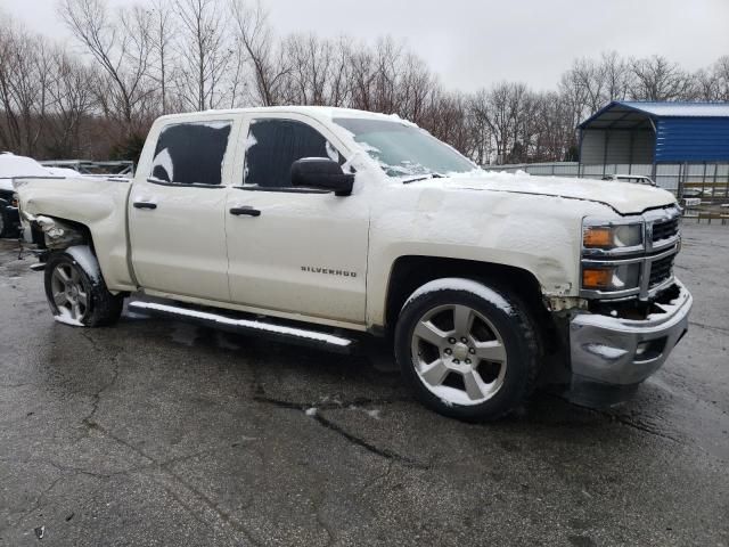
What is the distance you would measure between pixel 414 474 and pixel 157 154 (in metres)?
3.37

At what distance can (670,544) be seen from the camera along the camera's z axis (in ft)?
7.72

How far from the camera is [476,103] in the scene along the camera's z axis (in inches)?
2763

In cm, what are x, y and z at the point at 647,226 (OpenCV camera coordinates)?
(152, -25, 305)

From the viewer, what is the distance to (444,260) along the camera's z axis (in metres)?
3.49

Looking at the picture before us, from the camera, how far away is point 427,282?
3721mm

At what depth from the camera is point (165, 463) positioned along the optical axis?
2.99 meters

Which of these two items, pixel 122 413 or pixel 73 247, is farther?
pixel 73 247

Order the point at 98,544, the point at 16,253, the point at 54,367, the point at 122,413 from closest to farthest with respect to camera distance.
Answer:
the point at 98,544 → the point at 122,413 → the point at 54,367 → the point at 16,253

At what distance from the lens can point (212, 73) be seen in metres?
24.7

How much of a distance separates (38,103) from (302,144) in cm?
3582

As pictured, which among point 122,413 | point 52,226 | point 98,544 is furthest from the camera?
point 52,226

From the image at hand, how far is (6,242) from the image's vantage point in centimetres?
1280

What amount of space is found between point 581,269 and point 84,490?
106 inches

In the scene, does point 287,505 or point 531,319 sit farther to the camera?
point 531,319

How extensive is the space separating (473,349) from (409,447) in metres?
0.67

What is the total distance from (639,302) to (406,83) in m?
20.6

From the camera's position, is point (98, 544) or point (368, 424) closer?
point (98, 544)

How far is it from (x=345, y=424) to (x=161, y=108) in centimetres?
3050

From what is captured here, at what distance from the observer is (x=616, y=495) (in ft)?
8.93

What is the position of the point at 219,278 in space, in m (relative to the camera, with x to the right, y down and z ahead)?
(-1.10, 0.04, 4.30)

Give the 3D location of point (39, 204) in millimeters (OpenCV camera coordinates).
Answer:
(-3068, -650, 5359)

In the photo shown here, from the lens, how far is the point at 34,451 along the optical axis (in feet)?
10.3
